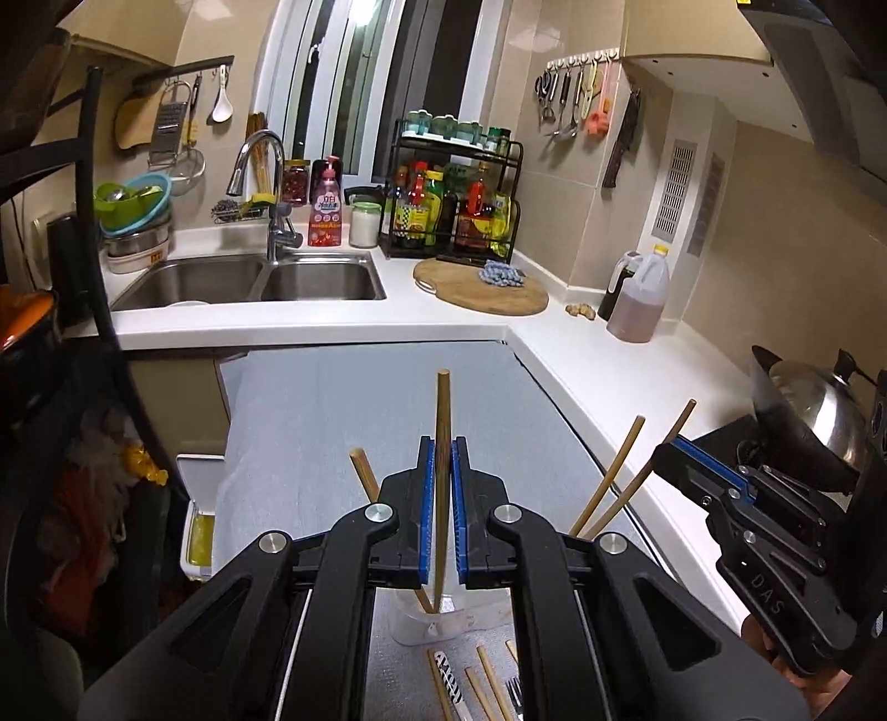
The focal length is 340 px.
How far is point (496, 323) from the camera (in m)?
0.697
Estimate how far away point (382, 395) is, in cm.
51.3
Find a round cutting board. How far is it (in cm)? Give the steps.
Location: (457, 284)
Opposite edges: (414, 277), (548, 302)
Apparent size = √((548 - 414)² + (302 - 277)²) = 136 px
Real size ≈ 33.5 cm
Distance from the camera = focal length · real size / apparent size = 340 · 33.5 / 136 = 83.8 cm
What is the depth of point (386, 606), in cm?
25.7
